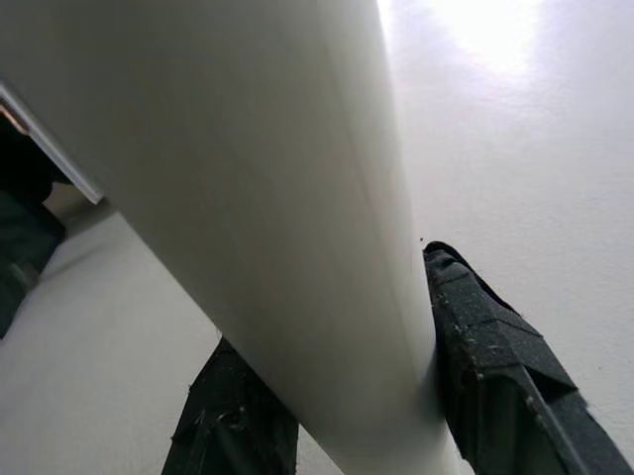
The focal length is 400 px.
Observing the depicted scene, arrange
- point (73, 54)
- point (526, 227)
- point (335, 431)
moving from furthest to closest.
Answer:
point (526, 227) > point (335, 431) > point (73, 54)

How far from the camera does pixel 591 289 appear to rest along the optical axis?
17.0 cm

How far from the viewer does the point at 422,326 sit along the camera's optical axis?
6.3cm

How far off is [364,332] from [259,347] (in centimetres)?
1.6

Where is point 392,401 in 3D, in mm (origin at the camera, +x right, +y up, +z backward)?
(12, -27, -65)

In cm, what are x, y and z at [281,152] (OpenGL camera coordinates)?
(-0.5, 1.1, -5.4)

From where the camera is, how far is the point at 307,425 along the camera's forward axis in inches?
2.82

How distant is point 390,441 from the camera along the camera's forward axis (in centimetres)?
7.1

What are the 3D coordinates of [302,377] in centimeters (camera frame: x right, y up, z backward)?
(-0.2, -2.2, -6.1)

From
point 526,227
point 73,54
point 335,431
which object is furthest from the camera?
point 526,227

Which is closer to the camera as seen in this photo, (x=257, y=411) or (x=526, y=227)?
(x=257, y=411)

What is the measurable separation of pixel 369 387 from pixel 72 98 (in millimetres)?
58

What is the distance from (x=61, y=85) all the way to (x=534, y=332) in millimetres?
76

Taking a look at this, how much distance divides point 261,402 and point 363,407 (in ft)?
0.054

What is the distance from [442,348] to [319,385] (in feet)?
0.071

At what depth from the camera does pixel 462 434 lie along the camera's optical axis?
0.205 ft

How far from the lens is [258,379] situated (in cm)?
6.5

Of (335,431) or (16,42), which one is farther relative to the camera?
(335,431)

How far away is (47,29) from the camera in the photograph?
1.81 inches

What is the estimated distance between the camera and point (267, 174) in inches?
2.14

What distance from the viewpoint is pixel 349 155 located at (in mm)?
58

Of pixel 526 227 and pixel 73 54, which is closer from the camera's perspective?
pixel 73 54

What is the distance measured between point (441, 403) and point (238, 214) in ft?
0.165
